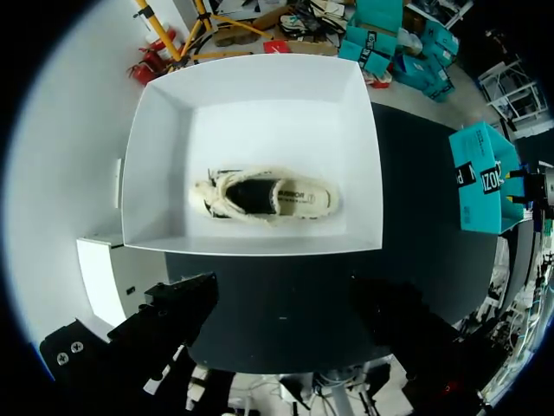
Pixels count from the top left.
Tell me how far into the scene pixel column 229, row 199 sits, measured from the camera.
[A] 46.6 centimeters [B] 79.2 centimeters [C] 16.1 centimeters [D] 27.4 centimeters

D

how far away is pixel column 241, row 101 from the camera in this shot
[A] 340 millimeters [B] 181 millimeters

A

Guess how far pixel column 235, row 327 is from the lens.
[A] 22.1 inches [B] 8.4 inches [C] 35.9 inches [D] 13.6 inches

D

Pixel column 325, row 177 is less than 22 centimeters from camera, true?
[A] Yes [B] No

B

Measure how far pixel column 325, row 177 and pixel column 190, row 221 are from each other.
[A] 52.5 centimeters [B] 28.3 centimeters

B

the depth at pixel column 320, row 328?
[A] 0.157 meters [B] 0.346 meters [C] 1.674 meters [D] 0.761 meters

B

